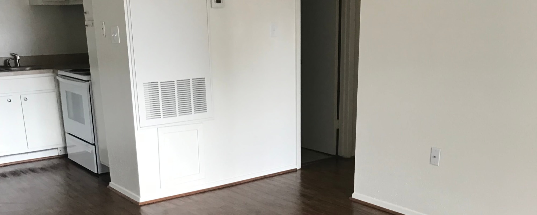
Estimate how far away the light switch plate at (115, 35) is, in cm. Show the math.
Opposite edges: (114, 25), (115, 43)
Actual size ≈ 11.7 cm
Size in pixels = √((115 - 114)² + (43 - 25)²) = 18 px
Focal length ≈ 430 px
Depth = focal length · actual size / size in pixels = 430 · 11.7 / 18 = 279.5 cm
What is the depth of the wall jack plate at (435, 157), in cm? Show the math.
Opposite edges: (436, 147), (434, 165)
Actual size ≈ 10.5 cm
Size in pixels = √((436 - 434)² + (165 - 147)²) = 18 px
Depth = focal length · actual size / size in pixels = 430 · 10.5 / 18 = 250.8 cm
